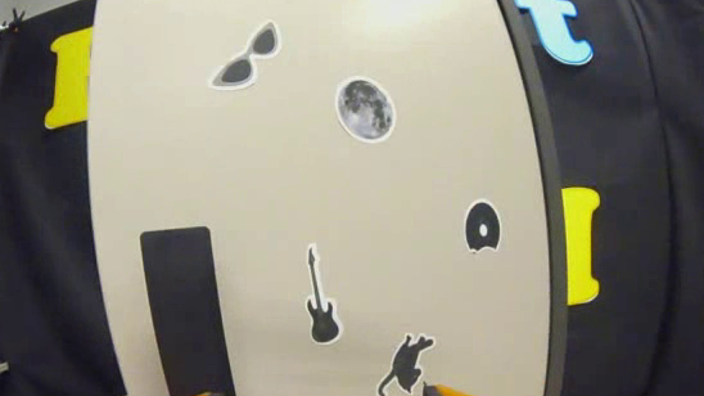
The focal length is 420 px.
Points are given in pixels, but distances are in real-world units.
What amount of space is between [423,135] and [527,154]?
13.6 cm

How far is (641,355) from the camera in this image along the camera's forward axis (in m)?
0.84

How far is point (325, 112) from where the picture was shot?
10.10 inches

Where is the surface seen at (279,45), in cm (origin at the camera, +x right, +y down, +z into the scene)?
(-4.4, -11.0, 24.3)

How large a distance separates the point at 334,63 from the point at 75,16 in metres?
0.86

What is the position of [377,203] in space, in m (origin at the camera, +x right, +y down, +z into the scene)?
(0.017, 0.004, 0.271)

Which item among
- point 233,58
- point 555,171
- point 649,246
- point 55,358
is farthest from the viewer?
point 649,246

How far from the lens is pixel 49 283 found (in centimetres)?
63.4

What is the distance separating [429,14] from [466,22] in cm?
5.0

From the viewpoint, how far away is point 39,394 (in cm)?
57.4

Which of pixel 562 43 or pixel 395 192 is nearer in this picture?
pixel 395 192

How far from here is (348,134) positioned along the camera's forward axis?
10.42 inches

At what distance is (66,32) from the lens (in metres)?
0.71

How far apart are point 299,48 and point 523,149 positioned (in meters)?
0.23

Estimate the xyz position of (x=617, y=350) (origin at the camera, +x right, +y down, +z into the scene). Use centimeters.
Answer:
(70.6, 43.6, 84.8)

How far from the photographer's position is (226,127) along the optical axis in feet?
0.72

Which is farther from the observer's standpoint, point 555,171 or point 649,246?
point 649,246

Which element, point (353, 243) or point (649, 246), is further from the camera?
point (649, 246)

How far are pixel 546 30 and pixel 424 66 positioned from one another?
0.84 metres

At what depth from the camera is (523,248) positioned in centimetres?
35.4

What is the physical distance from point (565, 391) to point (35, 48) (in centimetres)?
159.7

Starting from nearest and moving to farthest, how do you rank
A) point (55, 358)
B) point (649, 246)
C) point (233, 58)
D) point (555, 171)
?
point (233, 58) → point (555, 171) → point (55, 358) → point (649, 246)

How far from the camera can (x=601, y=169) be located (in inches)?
35.21
